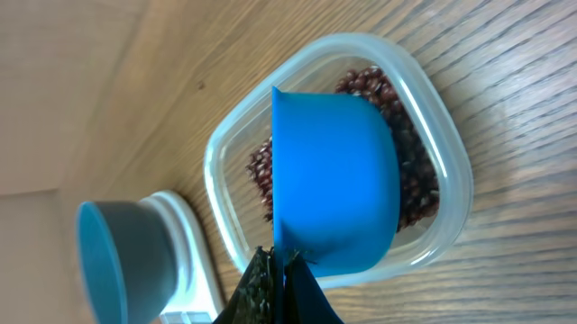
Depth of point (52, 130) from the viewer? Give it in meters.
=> Approx. 0.635 m
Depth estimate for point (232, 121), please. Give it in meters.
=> Approx. 0.190 m
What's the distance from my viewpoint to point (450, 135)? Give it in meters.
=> Approx. 0.109 m
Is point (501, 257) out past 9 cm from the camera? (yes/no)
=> Yes
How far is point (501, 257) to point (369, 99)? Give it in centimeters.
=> Approx. 11.3 cm
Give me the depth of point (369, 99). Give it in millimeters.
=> Approx. 157 mm
